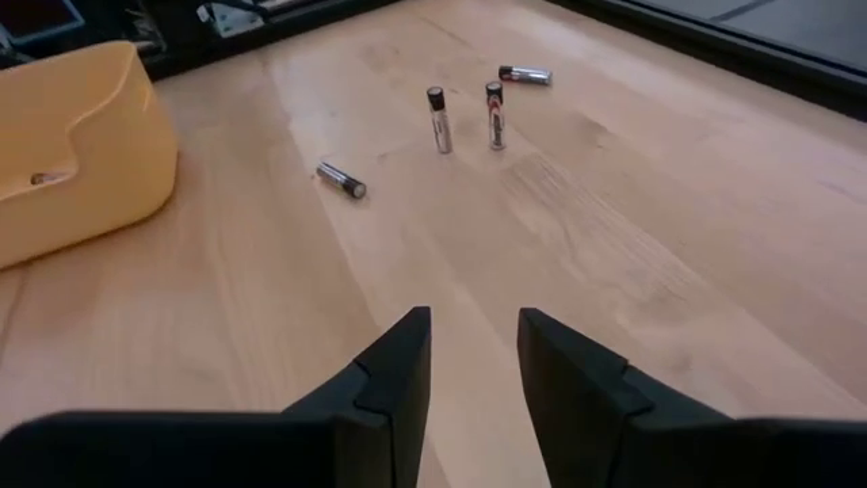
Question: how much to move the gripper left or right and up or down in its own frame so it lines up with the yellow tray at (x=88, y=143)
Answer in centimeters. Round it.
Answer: left: 21 cm, then up: 2 cm

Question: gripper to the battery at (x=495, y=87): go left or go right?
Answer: right

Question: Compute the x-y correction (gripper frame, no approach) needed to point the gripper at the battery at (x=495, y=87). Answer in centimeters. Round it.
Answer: right: 2 cm, then up: 5 cm

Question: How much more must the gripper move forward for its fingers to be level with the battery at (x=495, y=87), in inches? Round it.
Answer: 7 in

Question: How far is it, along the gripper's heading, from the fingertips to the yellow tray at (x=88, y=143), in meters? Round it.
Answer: 0.16 m

